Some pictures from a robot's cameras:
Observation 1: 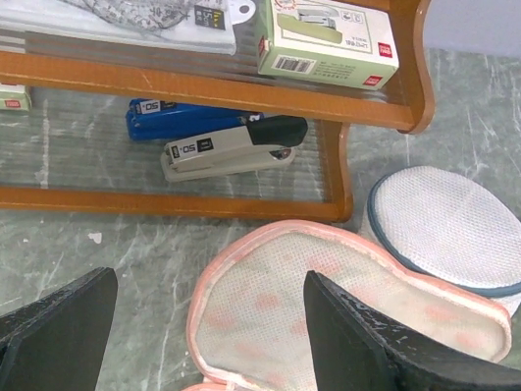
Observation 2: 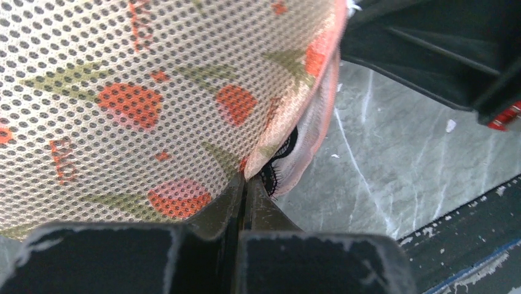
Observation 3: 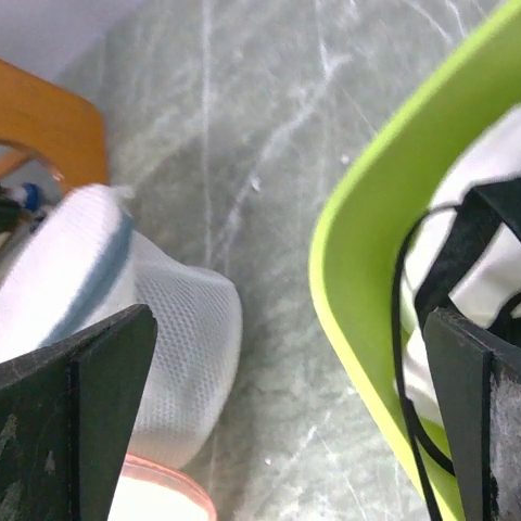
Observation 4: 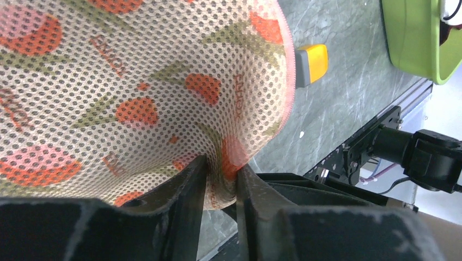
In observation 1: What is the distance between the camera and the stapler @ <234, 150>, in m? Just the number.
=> 0.417
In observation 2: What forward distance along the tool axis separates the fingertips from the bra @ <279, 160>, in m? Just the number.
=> 0.012
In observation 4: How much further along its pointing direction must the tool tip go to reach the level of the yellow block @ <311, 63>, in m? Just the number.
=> 0.159
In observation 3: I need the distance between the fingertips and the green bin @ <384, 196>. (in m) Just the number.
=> 0.116
